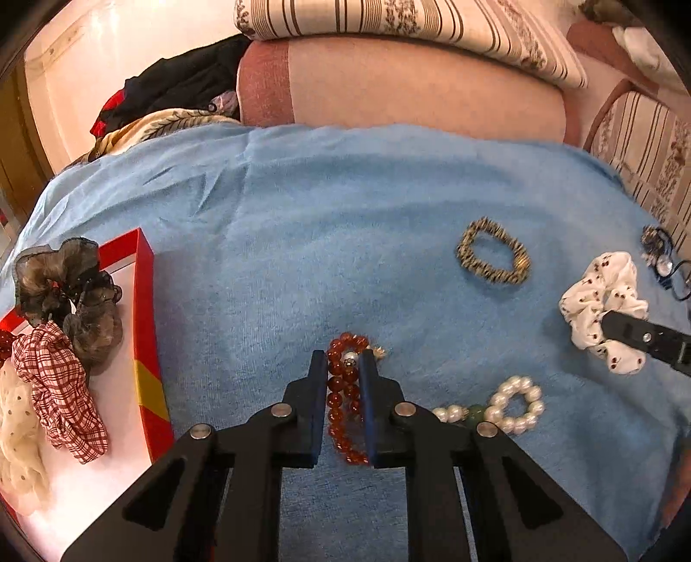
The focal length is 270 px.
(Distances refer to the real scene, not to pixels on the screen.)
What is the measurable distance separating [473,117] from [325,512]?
58.3cm

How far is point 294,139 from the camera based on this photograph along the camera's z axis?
0.32 metres

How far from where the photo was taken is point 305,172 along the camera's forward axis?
23.9 cm

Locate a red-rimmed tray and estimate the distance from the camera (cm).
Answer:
(145, 311), 13.1 cm

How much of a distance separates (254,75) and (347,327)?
0.47 m

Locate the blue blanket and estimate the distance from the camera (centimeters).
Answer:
(324, 242), 18.5 centimeters

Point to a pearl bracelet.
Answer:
(505, 407)

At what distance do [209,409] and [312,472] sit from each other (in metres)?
0.06

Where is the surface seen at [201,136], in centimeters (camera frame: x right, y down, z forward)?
(-22.8, -24.5, 32.8)

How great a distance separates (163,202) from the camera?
0.721 feet

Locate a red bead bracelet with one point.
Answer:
(341,398)

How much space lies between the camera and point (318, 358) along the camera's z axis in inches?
4.38

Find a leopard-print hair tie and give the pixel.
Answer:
(492,257)

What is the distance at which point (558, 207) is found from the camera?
0.24 metres

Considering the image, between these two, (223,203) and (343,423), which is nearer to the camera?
(343,423)

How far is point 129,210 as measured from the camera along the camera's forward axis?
0.22 metres

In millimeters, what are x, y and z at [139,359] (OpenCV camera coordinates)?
(-101, 35, 99)

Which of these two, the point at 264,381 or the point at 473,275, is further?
the point at 473,275

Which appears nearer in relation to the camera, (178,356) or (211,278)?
(178,356)

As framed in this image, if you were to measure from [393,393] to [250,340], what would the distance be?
0.09 meters

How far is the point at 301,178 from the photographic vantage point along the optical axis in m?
0.24

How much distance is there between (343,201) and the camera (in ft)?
0.70
